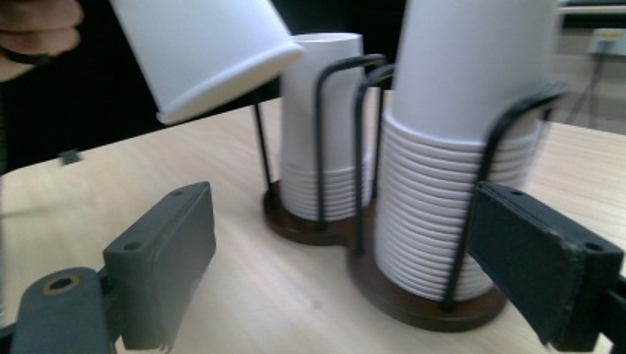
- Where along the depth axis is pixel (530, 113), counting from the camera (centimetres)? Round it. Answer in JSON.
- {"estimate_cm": 14}
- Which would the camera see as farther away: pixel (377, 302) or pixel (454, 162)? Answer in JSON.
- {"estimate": "pixel (377, 302)"}
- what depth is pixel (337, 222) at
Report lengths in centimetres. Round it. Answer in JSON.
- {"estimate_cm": 25}
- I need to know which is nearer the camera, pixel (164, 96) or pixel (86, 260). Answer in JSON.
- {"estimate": "pixel (164, 96)"}
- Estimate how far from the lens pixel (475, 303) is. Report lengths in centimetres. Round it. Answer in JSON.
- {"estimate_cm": 18}
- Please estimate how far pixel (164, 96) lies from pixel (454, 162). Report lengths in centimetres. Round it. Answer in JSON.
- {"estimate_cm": 13}
